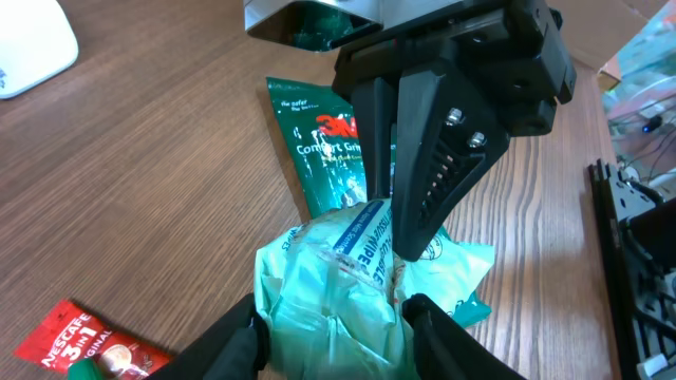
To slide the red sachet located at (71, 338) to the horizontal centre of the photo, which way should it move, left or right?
Right.

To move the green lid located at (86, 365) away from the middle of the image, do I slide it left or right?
Left.

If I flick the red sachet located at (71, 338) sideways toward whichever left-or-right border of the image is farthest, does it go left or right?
Right.

